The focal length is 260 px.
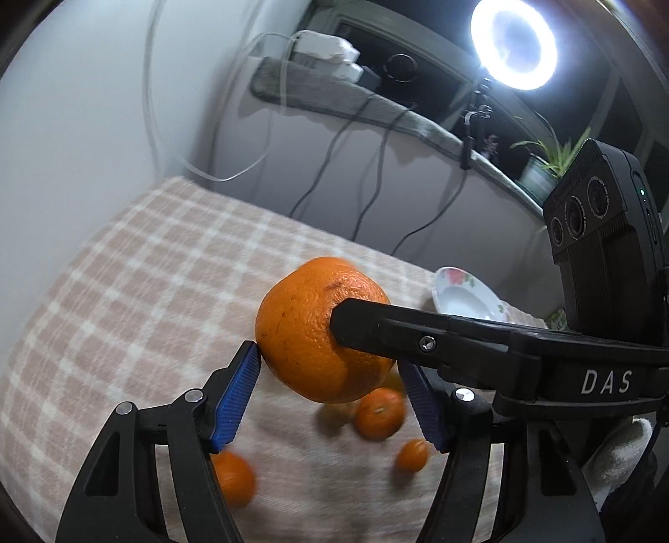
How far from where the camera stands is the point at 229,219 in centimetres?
28.2

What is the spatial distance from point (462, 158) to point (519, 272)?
41.1 cm

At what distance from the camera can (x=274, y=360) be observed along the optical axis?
0.105 m

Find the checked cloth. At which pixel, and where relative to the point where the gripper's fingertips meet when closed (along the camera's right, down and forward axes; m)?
(126, 272), offset (-0.184, -0.040, 0.048)

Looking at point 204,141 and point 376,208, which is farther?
point 376,208

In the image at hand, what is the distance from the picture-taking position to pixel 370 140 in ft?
1.359

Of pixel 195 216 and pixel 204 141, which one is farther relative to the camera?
pixel 204 141

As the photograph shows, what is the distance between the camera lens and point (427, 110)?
3.199 feet

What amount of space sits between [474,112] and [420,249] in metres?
0.348

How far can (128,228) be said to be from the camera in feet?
0.683

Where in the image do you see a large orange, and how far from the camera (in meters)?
[312, 330], 0.101 meters

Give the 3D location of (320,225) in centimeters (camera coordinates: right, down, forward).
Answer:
(-2.0, -11.2, 54.6)

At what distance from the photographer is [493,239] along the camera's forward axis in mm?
533

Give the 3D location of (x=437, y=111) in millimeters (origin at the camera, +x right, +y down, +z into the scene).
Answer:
(514, -800, 966)

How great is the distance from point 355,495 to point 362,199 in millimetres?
484

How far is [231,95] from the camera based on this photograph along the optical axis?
354 mm

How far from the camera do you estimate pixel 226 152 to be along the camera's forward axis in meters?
0.435

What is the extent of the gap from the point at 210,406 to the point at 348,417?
13.2 cm

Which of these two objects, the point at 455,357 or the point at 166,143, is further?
the point at 166,143
